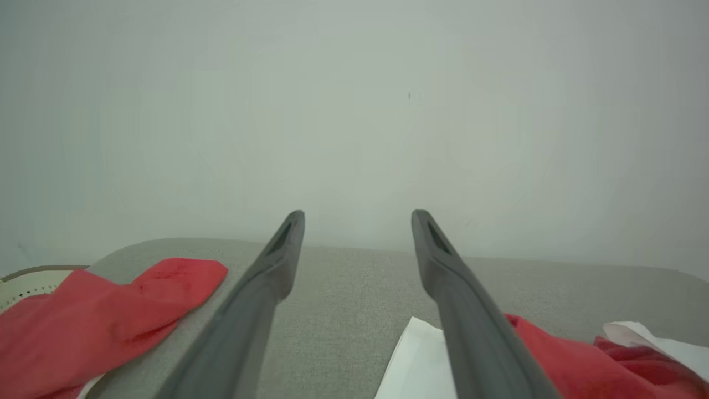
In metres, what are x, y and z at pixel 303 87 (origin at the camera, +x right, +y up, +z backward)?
(-0.084, 0.182, -0.472)

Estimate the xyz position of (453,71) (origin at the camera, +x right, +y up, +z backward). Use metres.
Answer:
(0.178, 0.210, -0.470)

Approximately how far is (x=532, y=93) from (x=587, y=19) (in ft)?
0.50

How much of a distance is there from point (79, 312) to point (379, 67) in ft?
1.58

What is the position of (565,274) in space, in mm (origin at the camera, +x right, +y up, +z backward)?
(332, -129, -409)

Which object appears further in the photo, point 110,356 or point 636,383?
point 110,356

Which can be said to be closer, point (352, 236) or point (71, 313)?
point (71, 313)

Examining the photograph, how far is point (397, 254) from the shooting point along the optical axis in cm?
42.1

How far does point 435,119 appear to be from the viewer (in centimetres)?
49.5

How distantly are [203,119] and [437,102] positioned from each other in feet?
1.39

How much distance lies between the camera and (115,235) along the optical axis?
548 mm

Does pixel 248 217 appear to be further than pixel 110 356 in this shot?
Yes

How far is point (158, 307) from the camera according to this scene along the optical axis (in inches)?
9.09

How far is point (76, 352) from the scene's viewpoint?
17.2 cm

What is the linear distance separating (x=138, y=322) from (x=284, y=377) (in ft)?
0.42

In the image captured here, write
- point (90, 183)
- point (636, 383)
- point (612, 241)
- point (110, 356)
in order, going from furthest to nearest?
point (612, 241) → point (90, 183) → point (110, 356) → point (636, 383)

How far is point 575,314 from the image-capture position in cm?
31.4

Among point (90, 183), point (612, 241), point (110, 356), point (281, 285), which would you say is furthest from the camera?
point (612, 241)

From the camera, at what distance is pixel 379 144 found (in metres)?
0.51

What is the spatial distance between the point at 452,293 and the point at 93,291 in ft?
0.90

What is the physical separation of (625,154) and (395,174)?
476 mm

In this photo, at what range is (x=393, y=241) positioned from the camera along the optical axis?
0.57m

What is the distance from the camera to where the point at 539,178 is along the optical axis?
536 mm
